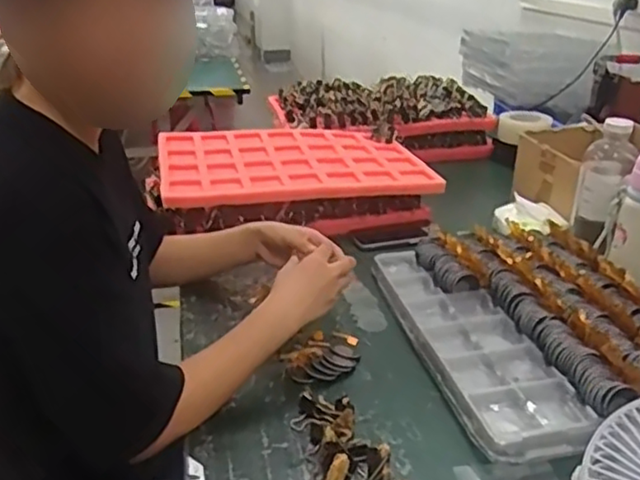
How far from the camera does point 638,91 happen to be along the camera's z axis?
4.293ft

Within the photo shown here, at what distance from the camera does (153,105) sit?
0.768 meters

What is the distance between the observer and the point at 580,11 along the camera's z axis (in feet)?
6.743

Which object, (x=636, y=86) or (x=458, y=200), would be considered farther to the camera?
(x=458, y=200)

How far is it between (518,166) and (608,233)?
314 mm

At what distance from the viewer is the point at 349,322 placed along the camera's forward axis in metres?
0.917

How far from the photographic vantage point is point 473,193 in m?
1.604

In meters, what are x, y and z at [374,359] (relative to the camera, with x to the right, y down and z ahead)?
(0.070, 0.152, 0.834)

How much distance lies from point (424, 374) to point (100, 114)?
48.5 centimetres

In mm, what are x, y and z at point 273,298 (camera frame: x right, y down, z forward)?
(-55, 68, 771)

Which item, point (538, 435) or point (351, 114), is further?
point (351, 114)

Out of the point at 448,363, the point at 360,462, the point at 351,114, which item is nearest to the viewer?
the point at 360,462

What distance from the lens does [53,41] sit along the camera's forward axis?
2.179 feet

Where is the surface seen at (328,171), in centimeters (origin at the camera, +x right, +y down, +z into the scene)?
(1.6, -12.7, 120.9)

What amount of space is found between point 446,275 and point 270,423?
1.163 ft

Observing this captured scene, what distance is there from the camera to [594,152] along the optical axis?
1027mm

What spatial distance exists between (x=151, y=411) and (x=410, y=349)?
13.29 inches

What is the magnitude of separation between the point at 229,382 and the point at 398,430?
192 millimetres

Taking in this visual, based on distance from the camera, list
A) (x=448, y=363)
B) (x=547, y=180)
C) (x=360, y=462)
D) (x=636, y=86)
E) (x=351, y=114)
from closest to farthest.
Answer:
(x=360, y=462), (x=448, y=363), (x=547, y=180), (x=636, y=86), (x=351, y=114)

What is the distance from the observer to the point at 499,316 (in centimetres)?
88.7

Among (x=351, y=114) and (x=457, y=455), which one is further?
(x=351, y=114)

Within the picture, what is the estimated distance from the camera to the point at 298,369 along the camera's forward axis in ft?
2.630

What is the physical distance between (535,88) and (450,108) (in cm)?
27.6
